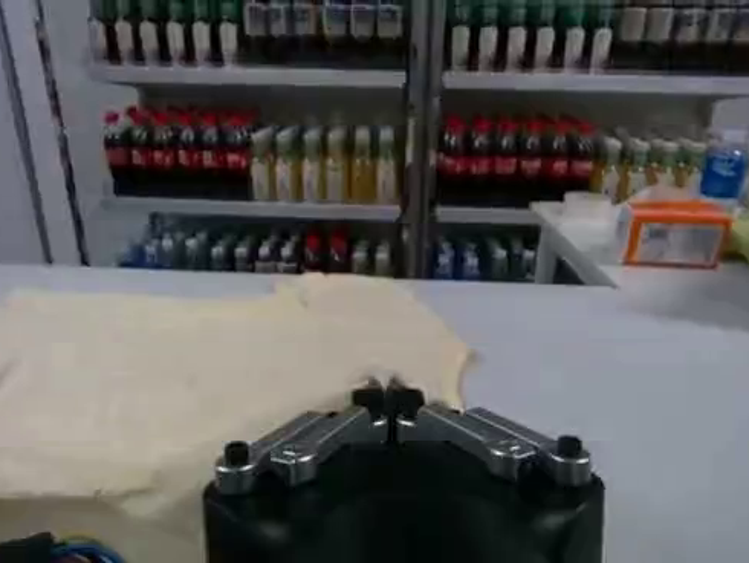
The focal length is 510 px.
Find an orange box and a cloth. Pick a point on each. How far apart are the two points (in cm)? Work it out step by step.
Orange box: at (671, 233), depth ≈ 79.5 cm
Cloth: at (84, 395), depth ≈ 45.0 cm
Gap in the image plane ≈ 75.3 cm
Depth gap = 79.5 − 45.0 = 34.5 cm
Distance = √(gap in the image plane² + depth gap²) = √(75.3² + 34.5²) = 82.8 cm
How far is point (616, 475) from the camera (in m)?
0.373
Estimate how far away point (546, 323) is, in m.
0.608
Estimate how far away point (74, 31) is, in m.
1.356
